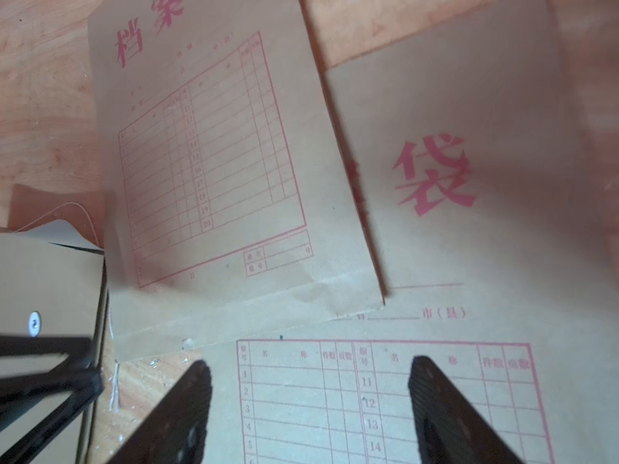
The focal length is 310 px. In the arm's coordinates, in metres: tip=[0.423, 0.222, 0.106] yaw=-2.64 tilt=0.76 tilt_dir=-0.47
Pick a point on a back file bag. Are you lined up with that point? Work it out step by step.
Back file bag: at (516, 242)
Where the gripper would land, going straight down: (387, 320)
Offset right in the picture ≈ 0.062 m
Offset up in the picture ≈ 0.039 m
Picture right, in the arm's axes = (cos(yaw), sin(yaw)) = (cos(-2.64), sin(-2.64)) = (-0.877, -0.481)
Picture up, in the arm's axes = (-sin(yaw), cos(yaw)) = (0.481, -0.877)
Move = offset right * picture right + offset up * picture up = 0.062 * (-0.877, -0.481) + 0.039 * (0.481, -0.877) = (-0.036, -0.064) m
Target = tip + move = (0.423, 0.222) + (-0.036, -0.064) = (0.387, 0.158) m
Distance to move = sqrt((-0.036)^2 + (-0.064)^2) = 0.073 m
Lined up (within 0.02 m)? 0.073 >= 0.02, so no
